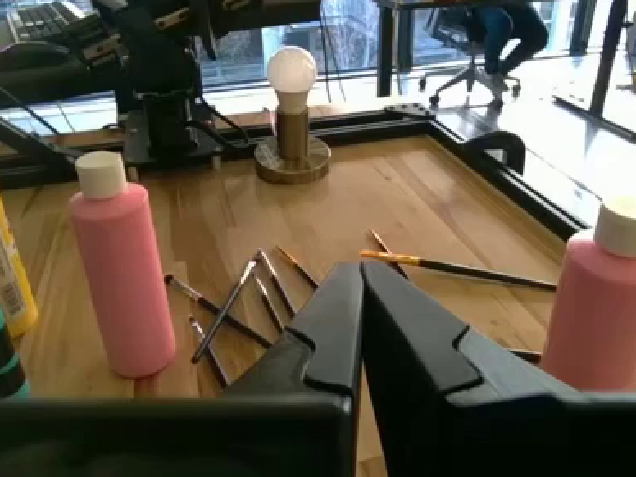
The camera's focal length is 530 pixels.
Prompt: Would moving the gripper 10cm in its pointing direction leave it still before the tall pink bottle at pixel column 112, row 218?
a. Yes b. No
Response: a

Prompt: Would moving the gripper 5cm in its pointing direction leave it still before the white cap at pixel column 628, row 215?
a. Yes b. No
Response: a

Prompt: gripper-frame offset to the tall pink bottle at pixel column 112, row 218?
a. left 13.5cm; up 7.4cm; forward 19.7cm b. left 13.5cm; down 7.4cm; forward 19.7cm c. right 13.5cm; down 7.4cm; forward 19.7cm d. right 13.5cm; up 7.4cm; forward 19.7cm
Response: b

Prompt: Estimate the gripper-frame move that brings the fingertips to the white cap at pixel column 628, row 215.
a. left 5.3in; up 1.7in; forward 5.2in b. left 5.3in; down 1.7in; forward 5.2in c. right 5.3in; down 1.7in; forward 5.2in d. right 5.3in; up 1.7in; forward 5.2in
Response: c

